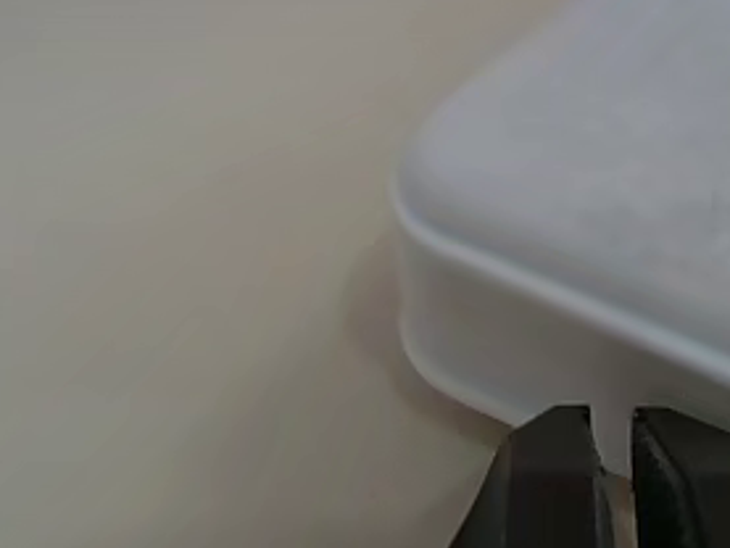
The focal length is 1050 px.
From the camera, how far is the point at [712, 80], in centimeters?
11.5 centimeters
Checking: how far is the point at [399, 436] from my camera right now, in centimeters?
12.0 centimeters
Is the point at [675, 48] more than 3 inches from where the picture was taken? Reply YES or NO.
YES
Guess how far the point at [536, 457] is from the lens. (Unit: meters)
0.078 meters
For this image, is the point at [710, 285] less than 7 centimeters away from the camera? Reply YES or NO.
NO
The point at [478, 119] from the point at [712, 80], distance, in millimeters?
27 millimeters
